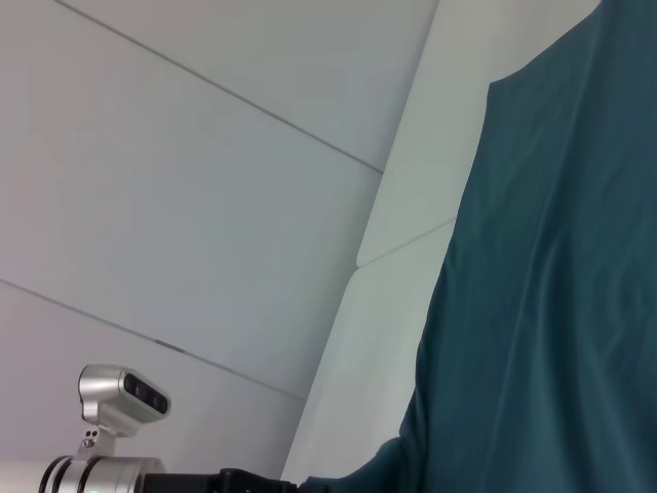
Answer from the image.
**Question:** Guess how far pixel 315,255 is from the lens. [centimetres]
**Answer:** 99.2 cm.

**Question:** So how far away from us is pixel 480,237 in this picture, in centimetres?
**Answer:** 60.1 cm.

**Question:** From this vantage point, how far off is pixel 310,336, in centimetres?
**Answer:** 97.3 cm.

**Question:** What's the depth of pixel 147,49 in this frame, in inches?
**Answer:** 37.2 in.

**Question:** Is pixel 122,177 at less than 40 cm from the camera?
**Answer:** No.

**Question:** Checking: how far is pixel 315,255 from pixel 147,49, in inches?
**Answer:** 15.8 in.

